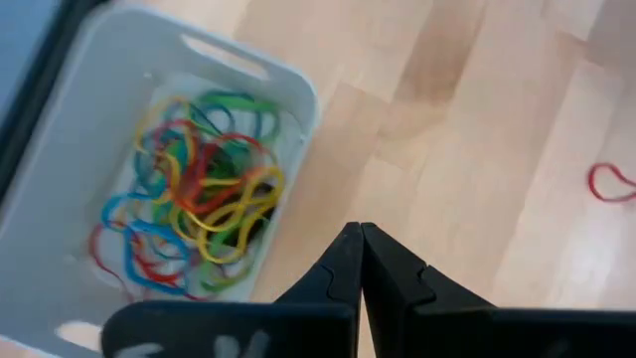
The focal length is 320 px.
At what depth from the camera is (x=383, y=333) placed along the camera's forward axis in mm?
79

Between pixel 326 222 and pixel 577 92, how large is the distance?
9.87 inches

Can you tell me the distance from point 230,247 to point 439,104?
20.5cm

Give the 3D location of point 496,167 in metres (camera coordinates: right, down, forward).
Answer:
(0.151, -0.013, 0.275)

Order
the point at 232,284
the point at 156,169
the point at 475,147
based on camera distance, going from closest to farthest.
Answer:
the point at 156,169, the point at 232,284, the point at 475,147

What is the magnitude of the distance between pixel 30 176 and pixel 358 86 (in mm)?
227

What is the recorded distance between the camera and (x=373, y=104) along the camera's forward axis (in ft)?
0.885

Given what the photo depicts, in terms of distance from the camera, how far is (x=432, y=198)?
0.887 feet

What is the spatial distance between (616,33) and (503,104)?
12.7 cm

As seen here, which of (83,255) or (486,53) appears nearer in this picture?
(83,255)

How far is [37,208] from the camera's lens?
18.8 cm

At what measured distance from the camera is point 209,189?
8.82 inches

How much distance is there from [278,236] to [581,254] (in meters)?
0.263

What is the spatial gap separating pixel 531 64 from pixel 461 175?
0.389ft

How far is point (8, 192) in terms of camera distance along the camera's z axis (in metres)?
0.242

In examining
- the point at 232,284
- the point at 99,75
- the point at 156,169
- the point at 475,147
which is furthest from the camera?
the point at 475,147

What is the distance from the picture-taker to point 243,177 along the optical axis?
22.7 cm

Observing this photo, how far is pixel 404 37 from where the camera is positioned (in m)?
0.274

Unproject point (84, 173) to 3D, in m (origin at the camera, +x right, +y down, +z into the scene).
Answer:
(-0.160, -0.006, 0.217)

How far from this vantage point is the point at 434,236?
0.884 ft

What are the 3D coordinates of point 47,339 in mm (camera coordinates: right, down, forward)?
(-150, 86, 174)

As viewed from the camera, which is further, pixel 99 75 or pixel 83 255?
pixel 83 255
